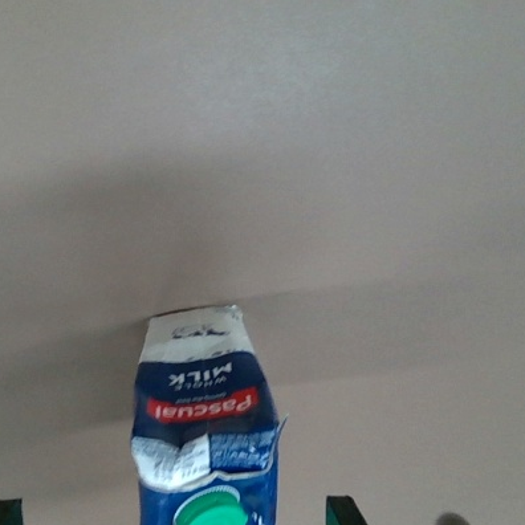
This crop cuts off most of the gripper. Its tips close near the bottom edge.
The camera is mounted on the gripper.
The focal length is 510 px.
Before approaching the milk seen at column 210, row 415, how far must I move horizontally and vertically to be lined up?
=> right by 0.5 inches, up by 0.2 inches
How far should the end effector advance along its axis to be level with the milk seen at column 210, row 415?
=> ~3.3 inches
